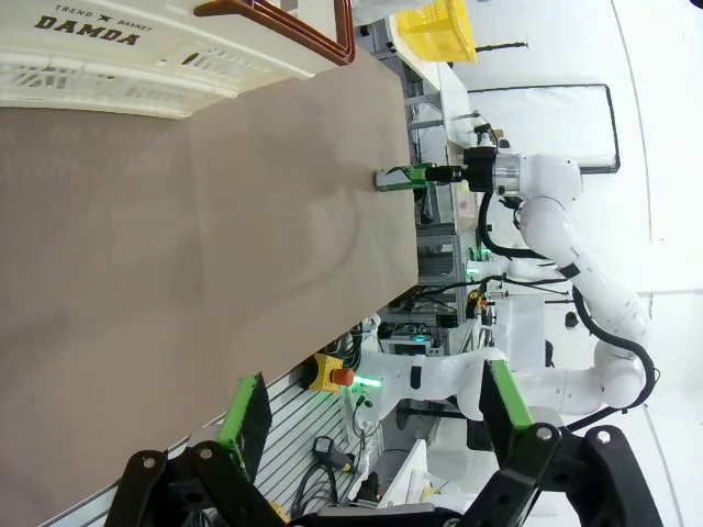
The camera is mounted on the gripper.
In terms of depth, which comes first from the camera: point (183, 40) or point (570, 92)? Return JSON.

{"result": "point (183, 40)"}

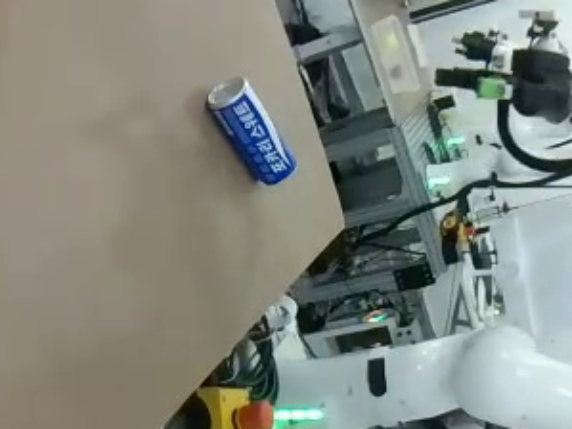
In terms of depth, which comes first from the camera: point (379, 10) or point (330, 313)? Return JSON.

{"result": "point (379, 10)"}

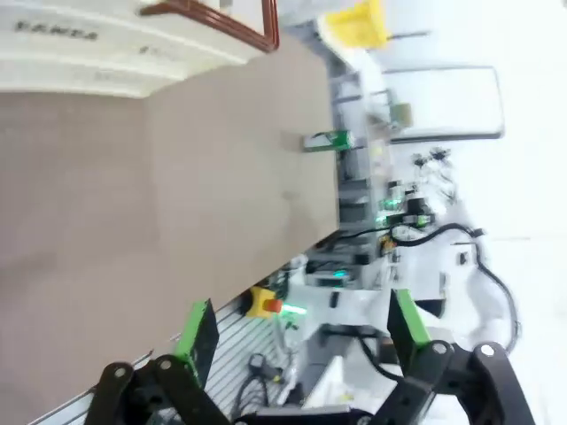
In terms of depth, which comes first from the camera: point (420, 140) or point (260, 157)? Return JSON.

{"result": "point (260, 157)"}

